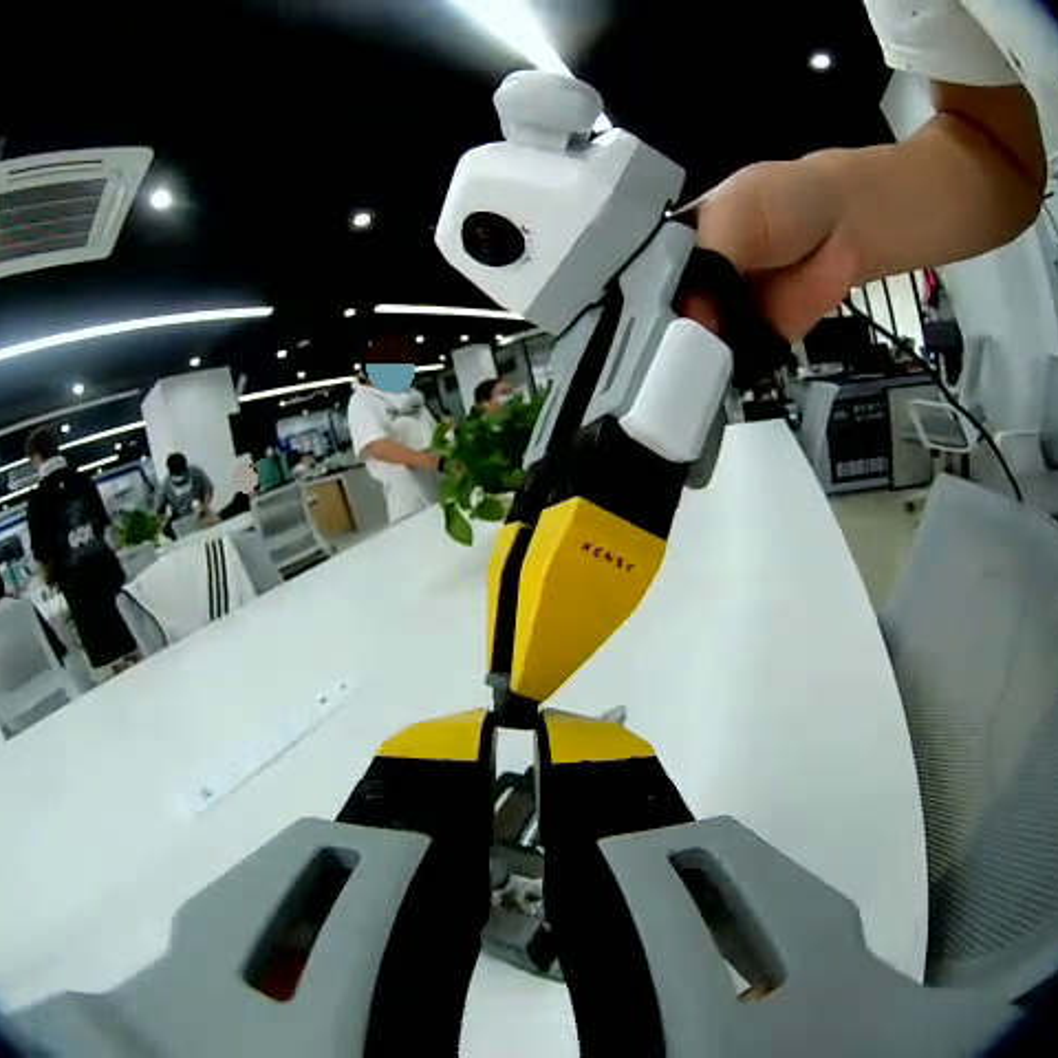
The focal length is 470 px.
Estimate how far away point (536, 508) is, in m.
0.139
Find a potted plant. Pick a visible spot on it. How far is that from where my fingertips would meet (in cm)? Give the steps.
Where the fingertips would meet: pixel (518, 730), depth: about 11.6 cm
Potted plant: pixel (481, 450), depth: about 79.5 cm
Ahead = object depth - fingertip depth = 79.5 - 11.6 = 67.9 cm
Right of the fingertips: about -4.5 cm
Down from the fingertips: about -16.3 cm
Total distance = sqrt(ahead^2 + right^2 + down^2) = sqrt(67.9^2 + (-4.5)^2 + (-16.3)^2) = 70.0 cm
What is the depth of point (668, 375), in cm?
9.7
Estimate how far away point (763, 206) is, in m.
0.110
